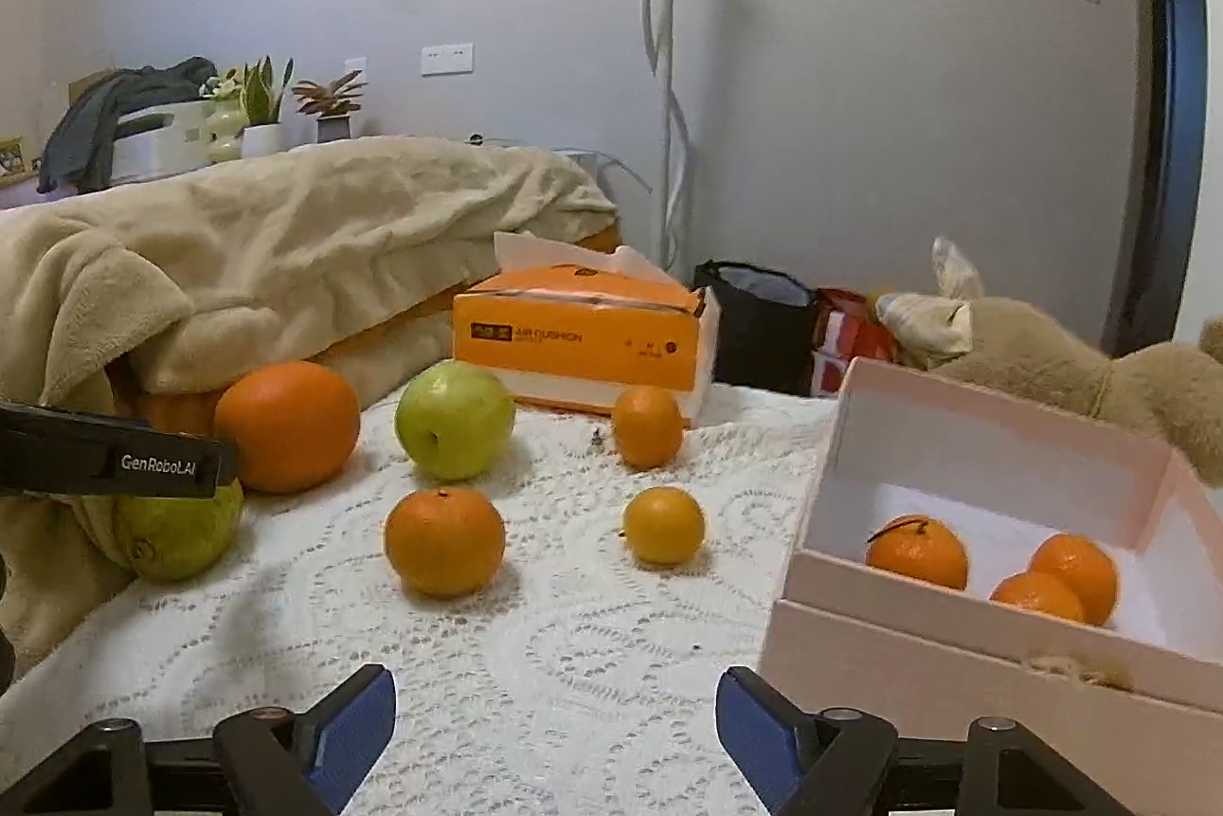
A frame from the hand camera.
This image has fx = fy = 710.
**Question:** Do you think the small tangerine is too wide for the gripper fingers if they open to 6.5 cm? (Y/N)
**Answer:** N

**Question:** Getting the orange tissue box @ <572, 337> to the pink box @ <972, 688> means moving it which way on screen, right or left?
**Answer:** right

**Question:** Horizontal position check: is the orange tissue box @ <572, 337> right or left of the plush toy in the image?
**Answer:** left

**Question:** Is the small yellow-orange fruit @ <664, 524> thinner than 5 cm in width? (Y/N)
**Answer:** Y

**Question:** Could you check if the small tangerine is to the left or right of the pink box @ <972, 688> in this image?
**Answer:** left

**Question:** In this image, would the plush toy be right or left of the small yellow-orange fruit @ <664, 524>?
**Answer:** right

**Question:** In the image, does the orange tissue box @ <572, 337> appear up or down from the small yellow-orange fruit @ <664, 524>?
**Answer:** up

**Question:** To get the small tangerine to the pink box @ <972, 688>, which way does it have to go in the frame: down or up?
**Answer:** down

